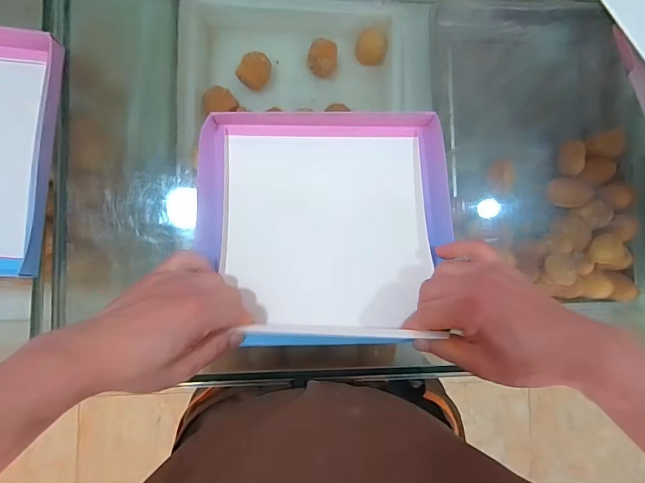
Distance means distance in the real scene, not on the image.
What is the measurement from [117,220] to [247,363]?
324 mm

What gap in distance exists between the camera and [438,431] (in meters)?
0.296

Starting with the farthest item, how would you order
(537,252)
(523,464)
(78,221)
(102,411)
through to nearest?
(523,464), (102,411), (537,252), (78,221)

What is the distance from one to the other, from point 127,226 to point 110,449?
1.067 metres

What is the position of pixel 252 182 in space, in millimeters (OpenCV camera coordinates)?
(-73, -61, 410)

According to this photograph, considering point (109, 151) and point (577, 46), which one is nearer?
point (109, 151)

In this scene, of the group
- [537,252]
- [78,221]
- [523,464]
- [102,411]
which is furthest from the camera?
[523,464]

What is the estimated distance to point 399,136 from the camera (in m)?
0.417

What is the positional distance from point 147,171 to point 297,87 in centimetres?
31.8

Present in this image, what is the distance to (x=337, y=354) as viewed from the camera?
65.4cm

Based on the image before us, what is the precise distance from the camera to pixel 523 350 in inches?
10.79

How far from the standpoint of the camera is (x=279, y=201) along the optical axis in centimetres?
42.1

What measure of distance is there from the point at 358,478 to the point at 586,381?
169 mm

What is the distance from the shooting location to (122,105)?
26.19 inches

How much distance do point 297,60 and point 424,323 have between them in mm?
593

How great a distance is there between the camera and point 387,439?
270 millimetres

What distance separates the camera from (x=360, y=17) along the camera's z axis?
27.66 inches

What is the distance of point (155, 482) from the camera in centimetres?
28.7

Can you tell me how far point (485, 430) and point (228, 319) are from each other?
1464 mm

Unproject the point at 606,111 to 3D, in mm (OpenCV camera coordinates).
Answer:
(561, -257, 760)

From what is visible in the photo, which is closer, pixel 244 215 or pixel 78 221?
pixel 244 215

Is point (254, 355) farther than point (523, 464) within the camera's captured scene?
No

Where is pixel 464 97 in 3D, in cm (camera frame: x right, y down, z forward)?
(28.3, -28.6, 76.9)
